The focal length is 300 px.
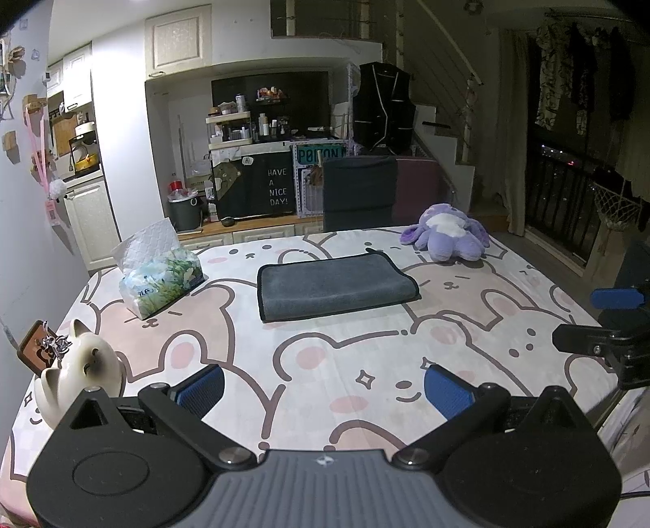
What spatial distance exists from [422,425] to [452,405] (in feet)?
0.926

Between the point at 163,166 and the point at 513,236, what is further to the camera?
the point at 513,236

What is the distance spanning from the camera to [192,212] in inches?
85.38

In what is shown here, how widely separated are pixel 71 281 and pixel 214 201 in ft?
4.954

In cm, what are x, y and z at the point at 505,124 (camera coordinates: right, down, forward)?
(188.4, -178.1, 234.4)

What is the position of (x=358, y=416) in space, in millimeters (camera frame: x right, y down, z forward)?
(45, 155, 373)

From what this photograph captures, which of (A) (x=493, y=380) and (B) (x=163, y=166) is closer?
(A) (x=493, y=380)

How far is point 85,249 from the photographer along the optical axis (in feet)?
6.580

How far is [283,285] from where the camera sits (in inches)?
23.88

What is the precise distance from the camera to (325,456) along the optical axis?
0.060 meters

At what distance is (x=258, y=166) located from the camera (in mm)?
2094

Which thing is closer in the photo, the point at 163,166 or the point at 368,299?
the point at 368,299

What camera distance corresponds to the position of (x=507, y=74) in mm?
2026

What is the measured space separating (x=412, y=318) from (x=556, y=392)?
465 mm

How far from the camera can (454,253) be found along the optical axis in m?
0.679

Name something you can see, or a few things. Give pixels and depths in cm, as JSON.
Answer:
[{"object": "white cat figurine", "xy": [79, 374], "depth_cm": 30.5}, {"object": "dark grey towel", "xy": [335, 284], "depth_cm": 60.4}, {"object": "purple plush toy", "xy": [447, 238], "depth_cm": 67.6}, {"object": "tissue pack", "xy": [161, 280], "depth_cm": 54.2}, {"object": "bear-print cloth", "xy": [366, 366], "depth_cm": 44.6}]

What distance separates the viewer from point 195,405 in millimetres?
112

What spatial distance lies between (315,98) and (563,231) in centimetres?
263.6
